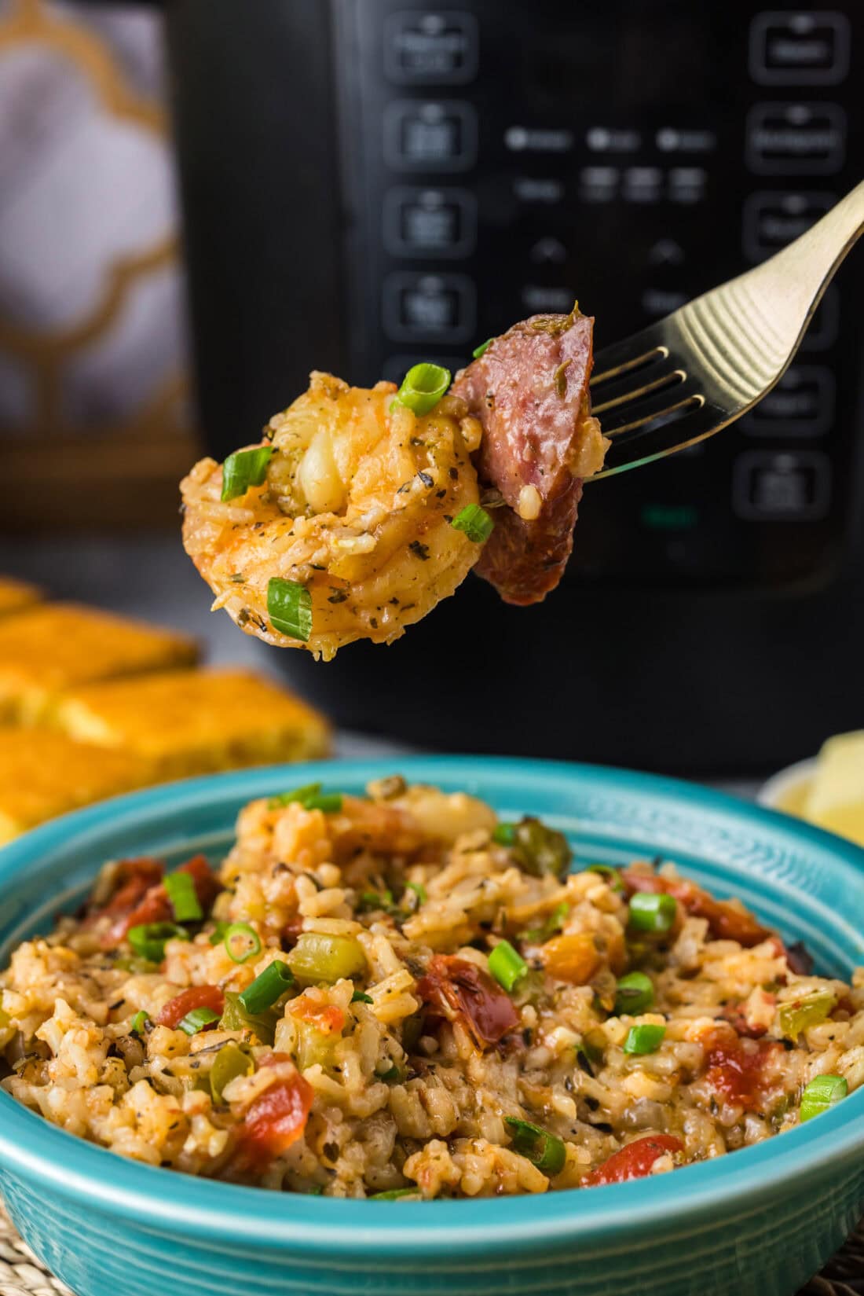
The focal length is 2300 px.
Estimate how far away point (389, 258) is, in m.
0.491
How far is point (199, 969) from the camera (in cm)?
36.8
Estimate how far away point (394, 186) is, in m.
0.486
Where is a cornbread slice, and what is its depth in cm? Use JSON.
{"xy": [197, 721], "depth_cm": 53.4}
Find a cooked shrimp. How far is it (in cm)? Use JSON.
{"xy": [342, 516], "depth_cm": 35.1}
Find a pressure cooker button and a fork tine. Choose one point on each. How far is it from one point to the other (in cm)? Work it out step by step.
Pressure cooker button: at (796, 139), depth ≈ 46.7 cm
Fork tine: at (660, 438), depth ≈ 36.2 cm
Offset in the image plane ≈ 8.0 cm
Depth offset = 46.7 − 36.2 = 10.5 cm
Total distance = √(offset in the image plane² + depth offset²) = √(8.0² + 10.5²) = 13.2 cm
